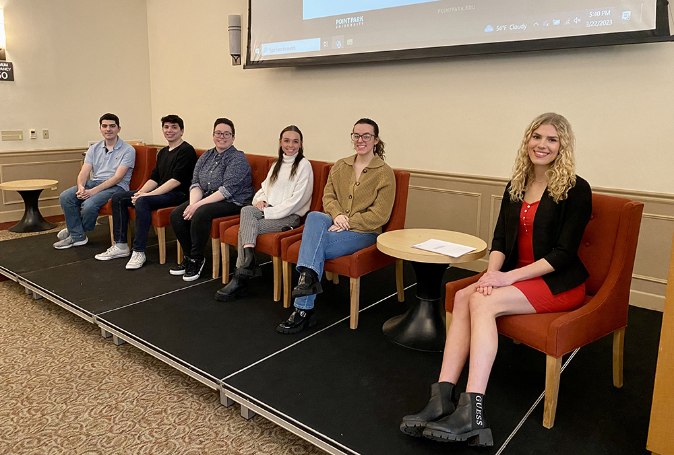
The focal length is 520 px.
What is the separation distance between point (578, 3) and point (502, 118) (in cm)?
85

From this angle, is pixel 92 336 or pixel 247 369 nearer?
pixel 247 369

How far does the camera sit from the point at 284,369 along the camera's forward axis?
247 cm

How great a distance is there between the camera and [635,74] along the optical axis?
3143 mm

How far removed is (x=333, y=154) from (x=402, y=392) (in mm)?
2872

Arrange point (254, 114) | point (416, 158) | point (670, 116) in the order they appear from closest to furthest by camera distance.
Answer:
point (670, 116) → point (416, 158) → point (254, 114)

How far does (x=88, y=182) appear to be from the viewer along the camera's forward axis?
4734 mm

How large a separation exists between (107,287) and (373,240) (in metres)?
1.87

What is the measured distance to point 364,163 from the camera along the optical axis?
3232 millimetres

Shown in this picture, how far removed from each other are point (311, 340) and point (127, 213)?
2309 mm

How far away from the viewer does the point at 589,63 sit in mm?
3299

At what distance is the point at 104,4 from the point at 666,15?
5.73 m

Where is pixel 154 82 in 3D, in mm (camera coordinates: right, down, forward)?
(-2318, -1840, 6555)

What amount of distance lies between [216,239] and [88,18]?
3.88m

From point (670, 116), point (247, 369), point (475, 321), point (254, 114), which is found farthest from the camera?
point (254, 114)

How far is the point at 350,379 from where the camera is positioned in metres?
2.37

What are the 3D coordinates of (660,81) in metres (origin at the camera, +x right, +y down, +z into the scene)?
(1.91, -0.86, 3.06)

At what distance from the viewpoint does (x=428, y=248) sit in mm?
2596

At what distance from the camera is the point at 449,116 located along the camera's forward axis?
3.96 metres

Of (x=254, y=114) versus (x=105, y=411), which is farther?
(x=254, y=114)

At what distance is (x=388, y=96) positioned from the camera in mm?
4277

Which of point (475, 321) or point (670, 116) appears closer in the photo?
point (475, 321)

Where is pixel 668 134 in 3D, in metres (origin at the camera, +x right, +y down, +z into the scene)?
(1.97, -0.56, 3.08)
